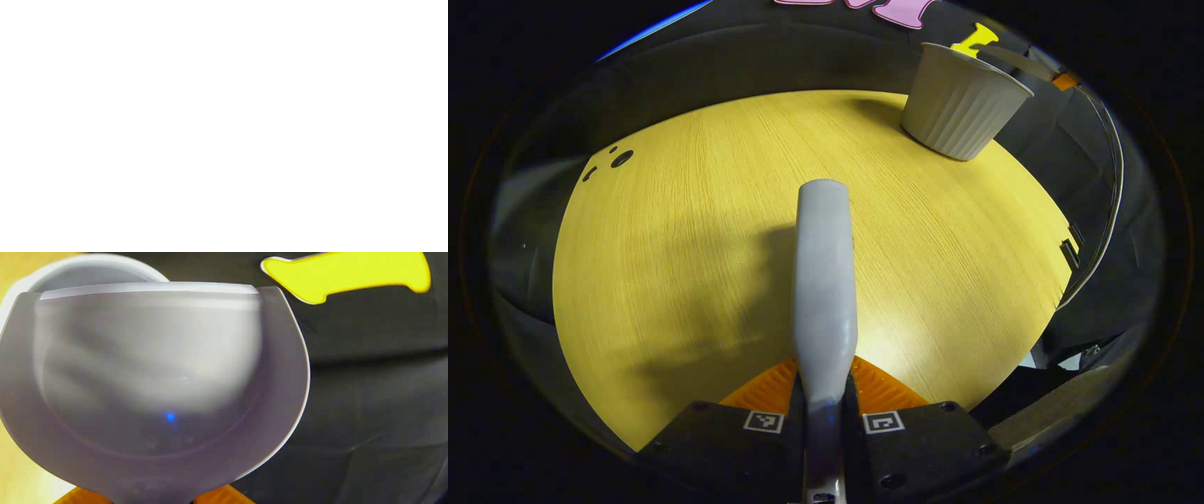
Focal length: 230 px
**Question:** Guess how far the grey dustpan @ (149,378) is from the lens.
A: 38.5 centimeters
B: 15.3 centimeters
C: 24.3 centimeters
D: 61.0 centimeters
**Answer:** B

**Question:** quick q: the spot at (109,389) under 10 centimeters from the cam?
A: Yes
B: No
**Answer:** B

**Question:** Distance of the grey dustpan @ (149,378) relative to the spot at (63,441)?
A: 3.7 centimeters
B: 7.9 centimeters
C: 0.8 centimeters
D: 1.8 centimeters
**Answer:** B

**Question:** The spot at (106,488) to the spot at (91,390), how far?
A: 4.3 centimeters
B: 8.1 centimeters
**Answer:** B

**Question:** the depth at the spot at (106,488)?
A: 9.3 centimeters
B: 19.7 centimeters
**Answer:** A

